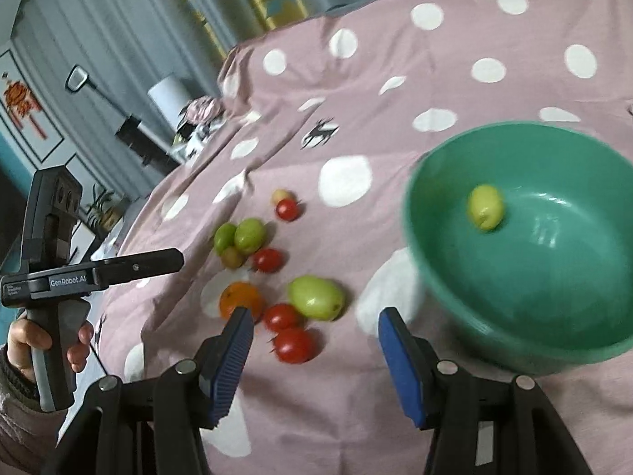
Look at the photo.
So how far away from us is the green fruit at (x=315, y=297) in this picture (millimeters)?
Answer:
~217 mm
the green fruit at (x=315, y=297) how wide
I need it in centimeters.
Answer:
~3.3 cm
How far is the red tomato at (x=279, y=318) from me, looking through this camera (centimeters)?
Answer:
~22.6 cm
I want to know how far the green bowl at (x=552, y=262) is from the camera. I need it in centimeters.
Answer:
~17.0 cm
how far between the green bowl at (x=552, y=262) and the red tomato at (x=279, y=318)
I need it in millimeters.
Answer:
~237 mm
